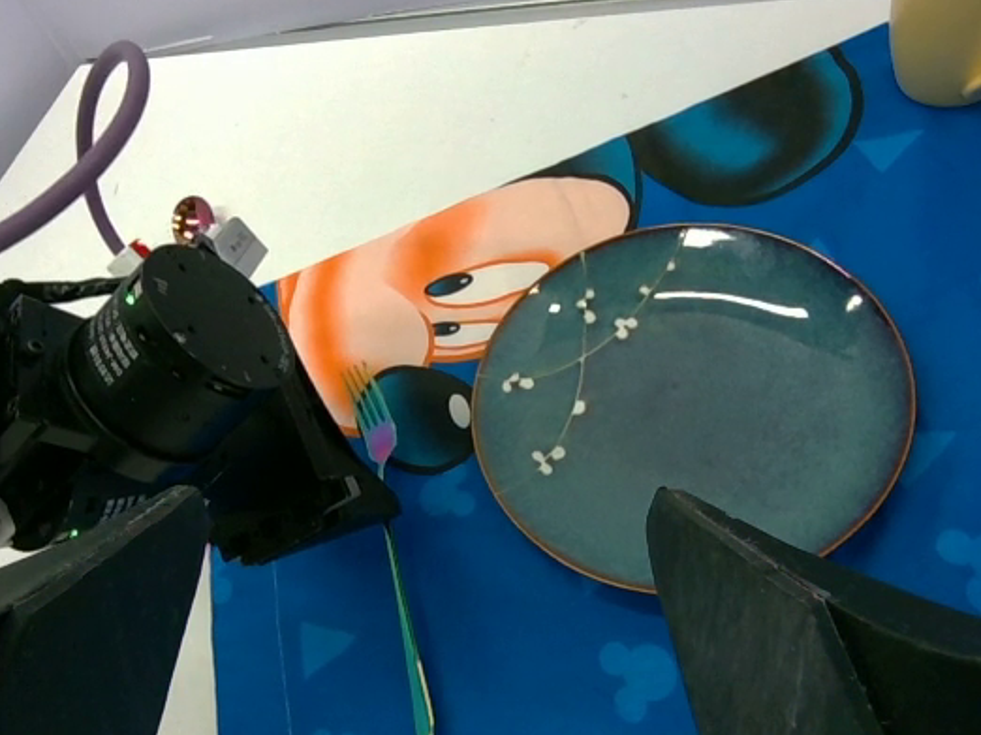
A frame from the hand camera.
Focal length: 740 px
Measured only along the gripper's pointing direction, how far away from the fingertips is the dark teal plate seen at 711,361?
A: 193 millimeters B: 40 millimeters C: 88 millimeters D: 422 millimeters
A

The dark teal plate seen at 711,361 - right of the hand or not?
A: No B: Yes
B

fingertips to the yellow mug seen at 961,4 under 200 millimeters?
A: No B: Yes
A

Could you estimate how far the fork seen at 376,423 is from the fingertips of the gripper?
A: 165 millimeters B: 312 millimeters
B

